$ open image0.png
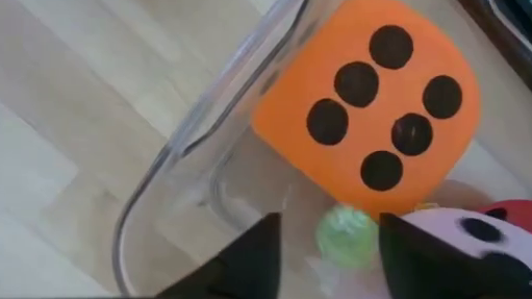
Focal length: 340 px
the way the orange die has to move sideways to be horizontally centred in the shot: left.
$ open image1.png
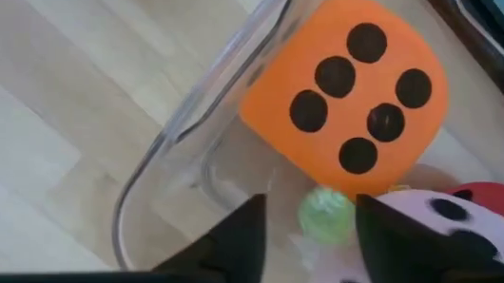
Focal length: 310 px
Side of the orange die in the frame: right.
